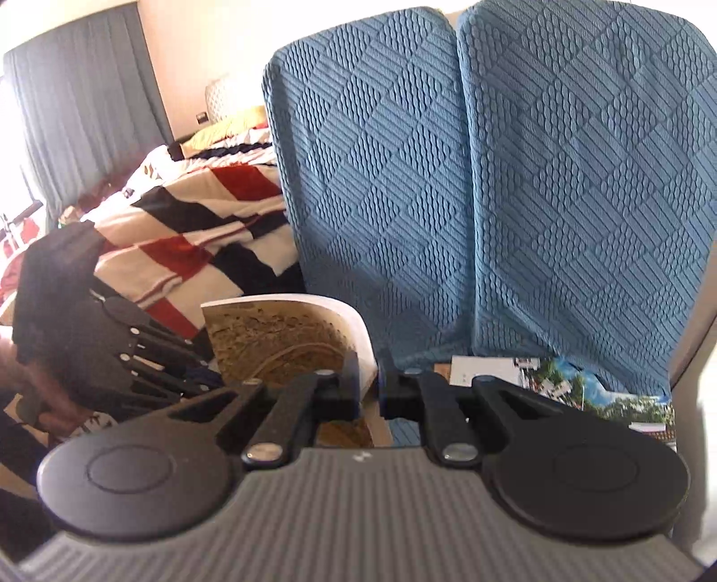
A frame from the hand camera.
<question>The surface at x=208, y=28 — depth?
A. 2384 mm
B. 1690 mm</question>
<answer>B. 1690 mm</answer>
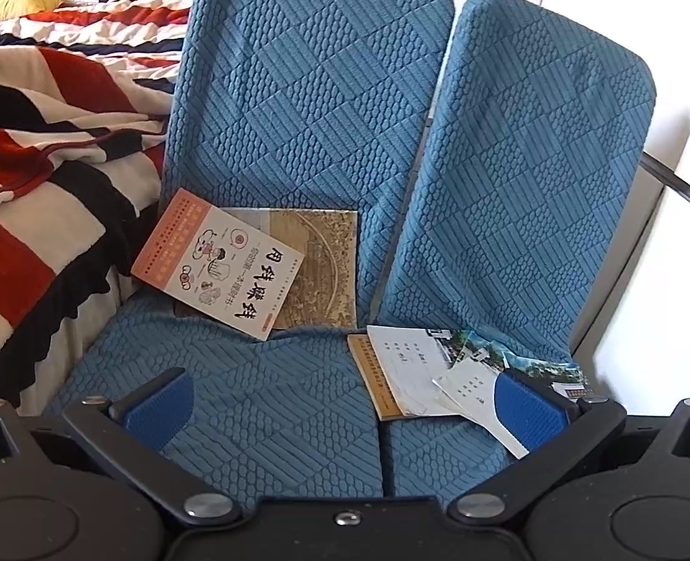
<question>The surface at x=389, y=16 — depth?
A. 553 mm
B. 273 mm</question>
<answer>A. 553 mm</answer>
